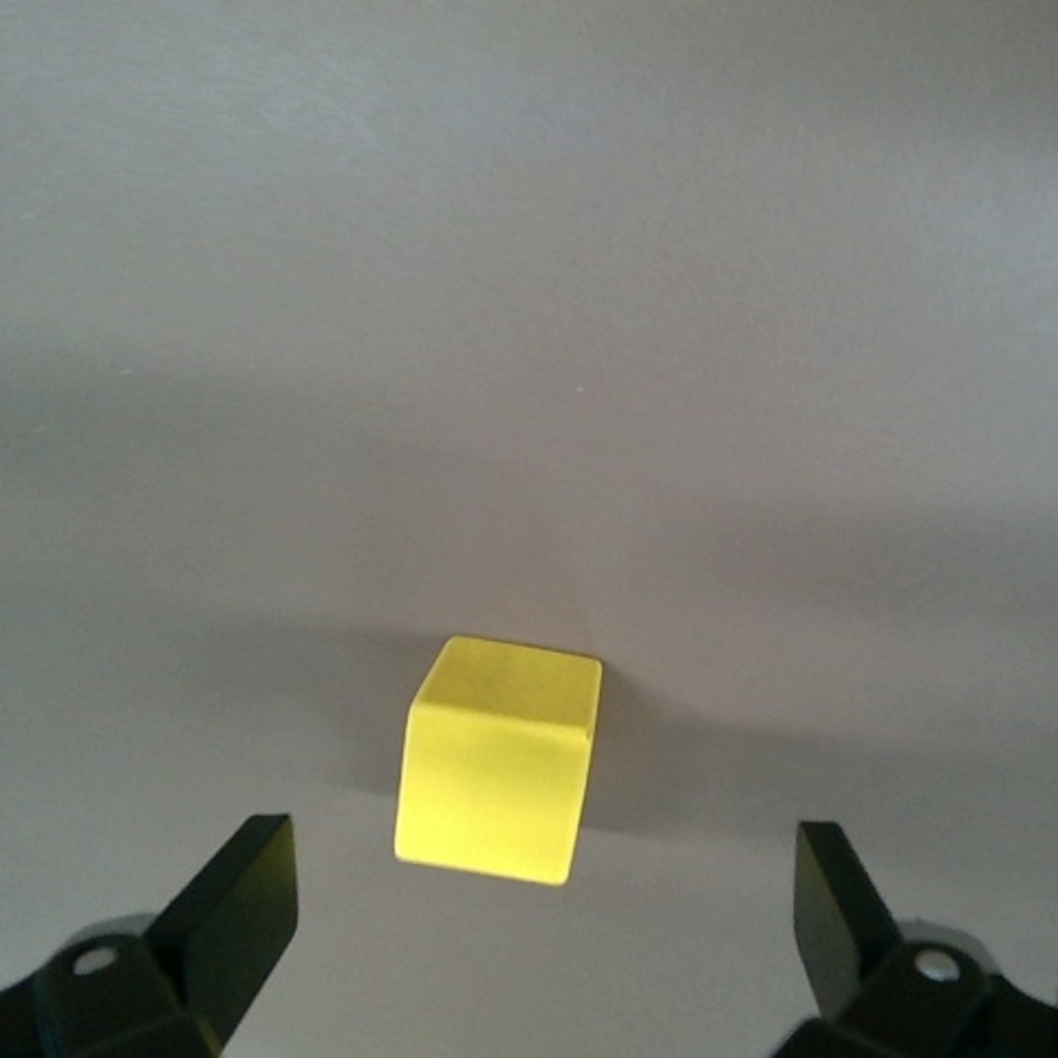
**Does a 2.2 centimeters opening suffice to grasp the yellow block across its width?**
no

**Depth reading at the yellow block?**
Roughly 22.9 centimeters.

